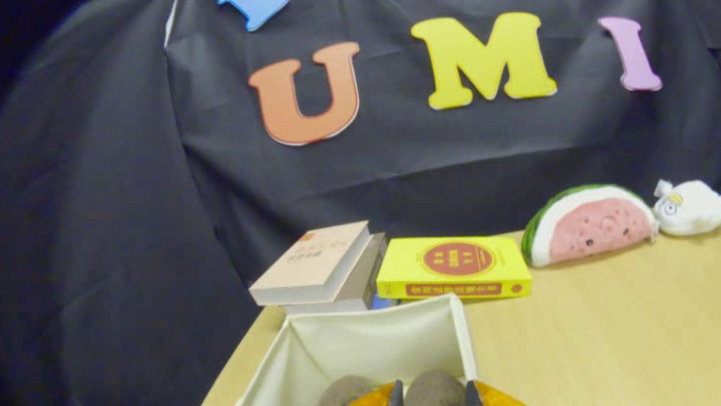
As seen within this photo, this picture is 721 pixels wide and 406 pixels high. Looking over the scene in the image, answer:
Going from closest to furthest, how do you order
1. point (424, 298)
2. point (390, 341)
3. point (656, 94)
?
point (390, 341) < point (424, 298) < point (656, 94)

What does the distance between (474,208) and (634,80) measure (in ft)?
2.246

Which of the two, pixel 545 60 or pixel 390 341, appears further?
pixel 545 60

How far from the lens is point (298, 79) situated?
2.701 feet

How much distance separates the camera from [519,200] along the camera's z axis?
77.6 centimetres

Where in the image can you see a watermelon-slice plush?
(589, 224)

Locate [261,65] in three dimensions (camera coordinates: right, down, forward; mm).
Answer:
(-325, -478, 832)

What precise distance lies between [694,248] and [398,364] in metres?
0.648

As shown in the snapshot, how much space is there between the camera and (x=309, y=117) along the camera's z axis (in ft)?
2.757

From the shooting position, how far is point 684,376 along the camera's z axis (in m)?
0.144

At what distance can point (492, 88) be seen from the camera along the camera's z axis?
72.4 cm

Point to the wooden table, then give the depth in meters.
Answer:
(686,359), 0.164 meters

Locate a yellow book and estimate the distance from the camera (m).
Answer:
(454,267), 0.495 m

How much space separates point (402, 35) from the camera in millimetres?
738

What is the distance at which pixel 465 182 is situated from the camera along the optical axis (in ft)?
2.612

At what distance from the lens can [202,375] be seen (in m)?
0.745

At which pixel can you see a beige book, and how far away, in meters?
(315,266), 0.530 meters

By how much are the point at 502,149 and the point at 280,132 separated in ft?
2.005

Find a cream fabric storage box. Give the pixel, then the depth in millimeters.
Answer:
[354,345], 300 millimeters

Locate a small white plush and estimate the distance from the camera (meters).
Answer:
[691, 206], 0.376 meters

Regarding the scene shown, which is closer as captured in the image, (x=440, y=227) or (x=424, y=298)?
(x=424, y=298)

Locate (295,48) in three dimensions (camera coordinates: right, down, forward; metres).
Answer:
(-0.224, -0.522, 0.804)

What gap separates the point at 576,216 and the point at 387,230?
0.505 meters
